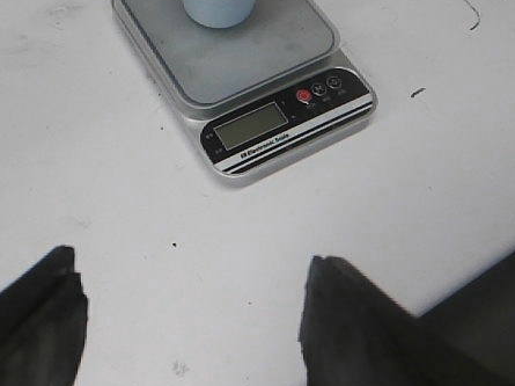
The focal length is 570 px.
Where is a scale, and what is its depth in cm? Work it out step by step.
Position in the image: (264, 90)
Edge pixels: (167, 98), (315, 7)
Span in pixels = sqrt((315 - 167)^2 + (98 - 7)^2) = 174 px
Actual span: about 14.4 cm
Depth = focal length * actual span / span in pixels = 570 * 14.4 / 174 = 47.2 cm
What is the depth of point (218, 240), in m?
0.400
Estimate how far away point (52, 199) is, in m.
0.409
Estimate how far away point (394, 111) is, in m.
0.461
